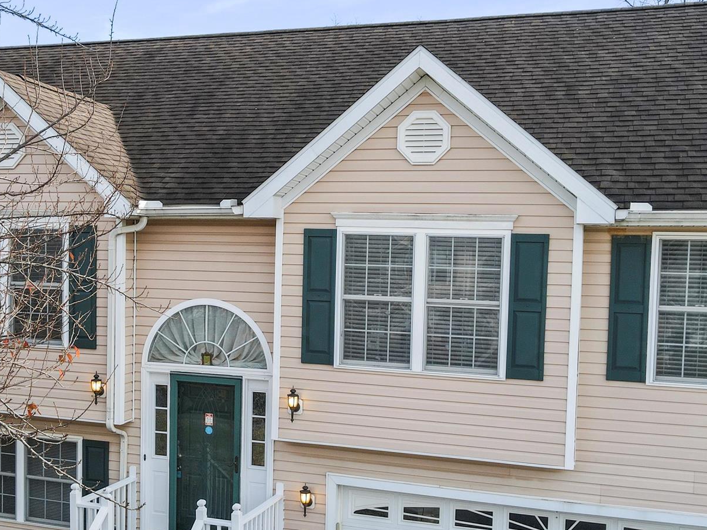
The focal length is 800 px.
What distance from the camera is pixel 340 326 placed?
9.08 m

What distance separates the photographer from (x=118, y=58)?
13879 mm

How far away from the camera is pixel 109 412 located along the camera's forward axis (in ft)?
31.5

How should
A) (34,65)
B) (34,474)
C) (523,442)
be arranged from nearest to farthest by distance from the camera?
(523,442), (34,474), (34,65)

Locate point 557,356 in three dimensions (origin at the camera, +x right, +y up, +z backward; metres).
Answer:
(2.12, -0.96, -8.39)

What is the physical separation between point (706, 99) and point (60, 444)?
9128 mm

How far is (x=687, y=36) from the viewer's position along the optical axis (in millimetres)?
11134

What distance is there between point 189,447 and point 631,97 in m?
6.96

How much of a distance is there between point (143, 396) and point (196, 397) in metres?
0.70

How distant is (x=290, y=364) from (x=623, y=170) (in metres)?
4.27

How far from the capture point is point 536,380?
8412 millimetres

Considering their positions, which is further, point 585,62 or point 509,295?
point 585,62

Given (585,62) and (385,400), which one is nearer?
(385,400)

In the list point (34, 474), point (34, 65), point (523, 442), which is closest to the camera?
point (523, 442)

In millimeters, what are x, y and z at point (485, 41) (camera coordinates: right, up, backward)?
(1911, 3243, -11998)

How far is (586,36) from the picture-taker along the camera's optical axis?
38.2 ft

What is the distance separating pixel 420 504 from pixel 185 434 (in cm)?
306

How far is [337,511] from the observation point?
9308 mm

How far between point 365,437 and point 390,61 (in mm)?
5933

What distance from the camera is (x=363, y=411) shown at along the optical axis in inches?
352

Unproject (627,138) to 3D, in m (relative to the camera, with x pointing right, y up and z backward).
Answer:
(3.11, 1.43, -9.39)

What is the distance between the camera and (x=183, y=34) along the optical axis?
1422cm
